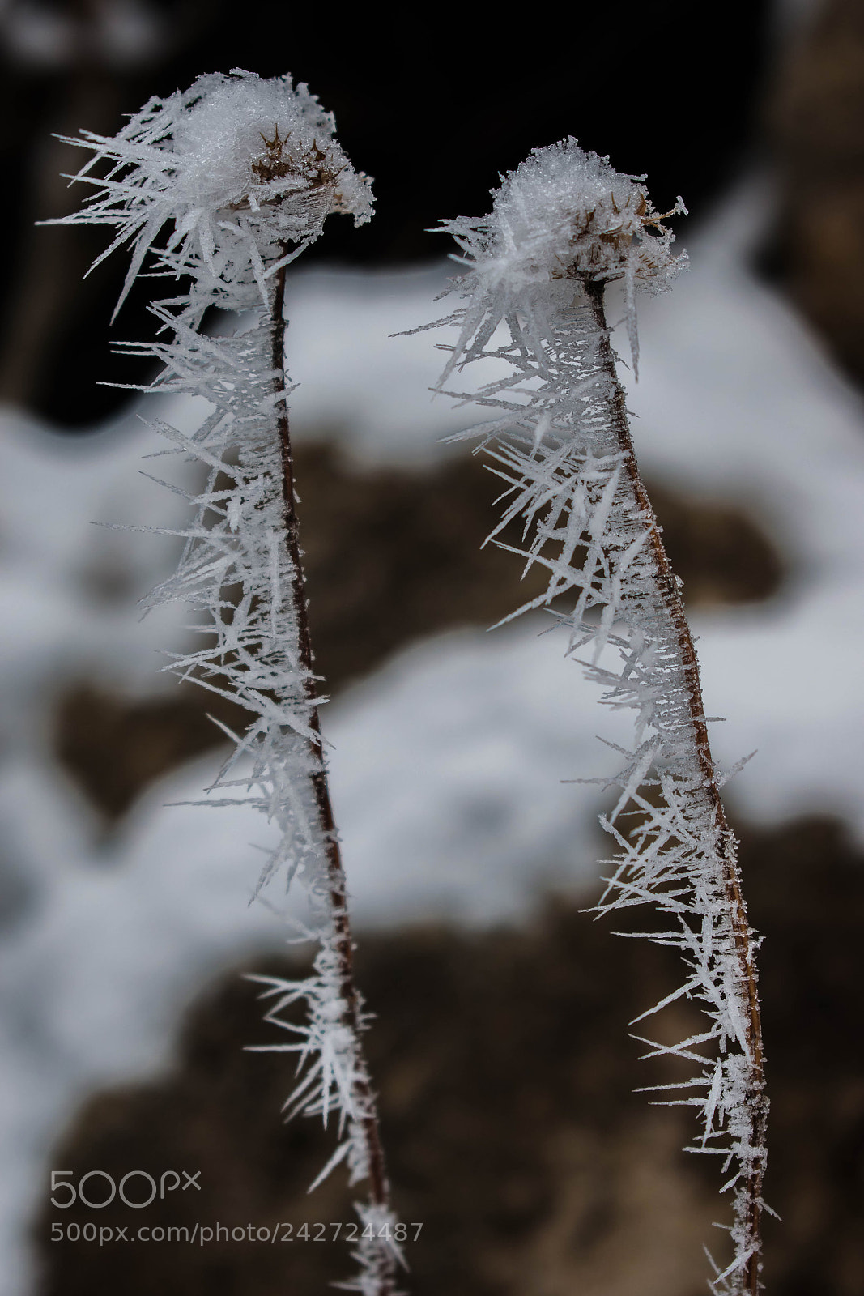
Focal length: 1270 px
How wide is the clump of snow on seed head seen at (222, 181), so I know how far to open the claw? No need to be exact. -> 3 cm
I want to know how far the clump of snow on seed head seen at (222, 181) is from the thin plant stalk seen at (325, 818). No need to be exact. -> 6 cm
